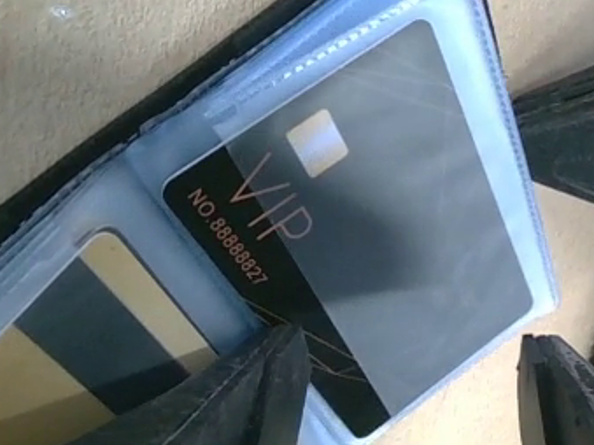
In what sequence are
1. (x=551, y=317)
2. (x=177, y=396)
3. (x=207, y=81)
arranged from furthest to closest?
(x=551, y=317), (x=207, y=81), (x=177, y=396)

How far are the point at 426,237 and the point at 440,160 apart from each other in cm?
1.6

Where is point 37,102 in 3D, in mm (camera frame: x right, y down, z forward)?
(-36, -17, 118)

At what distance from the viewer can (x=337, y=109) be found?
5.36 inches

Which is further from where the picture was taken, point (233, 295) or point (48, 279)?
point (233, 295)

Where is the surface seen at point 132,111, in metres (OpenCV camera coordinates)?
(-0.025, -0.018, 0.126)

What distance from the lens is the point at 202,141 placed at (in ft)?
0.418

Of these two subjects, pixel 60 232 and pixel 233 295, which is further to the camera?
pixel 233 295

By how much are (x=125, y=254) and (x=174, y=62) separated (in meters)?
0.032

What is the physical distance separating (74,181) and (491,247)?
0.088 metres

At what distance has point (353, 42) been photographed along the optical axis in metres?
0.134

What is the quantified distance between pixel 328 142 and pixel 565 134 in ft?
0.201

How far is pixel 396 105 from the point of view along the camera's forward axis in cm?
14.3

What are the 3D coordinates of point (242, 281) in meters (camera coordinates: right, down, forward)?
(-0.009, 0.011, 0.141)

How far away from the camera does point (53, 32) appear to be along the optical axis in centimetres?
11.7

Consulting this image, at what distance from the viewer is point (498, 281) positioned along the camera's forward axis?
0.559ft

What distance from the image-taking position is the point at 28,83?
0.116 m

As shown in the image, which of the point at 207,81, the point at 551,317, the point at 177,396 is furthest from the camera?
the point at 551,317

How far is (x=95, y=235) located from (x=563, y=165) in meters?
0.106

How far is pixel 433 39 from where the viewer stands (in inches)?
5.67

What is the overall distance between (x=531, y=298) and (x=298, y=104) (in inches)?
3.24

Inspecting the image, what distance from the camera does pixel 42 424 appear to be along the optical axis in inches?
4.75

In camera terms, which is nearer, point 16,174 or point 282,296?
point 16,174
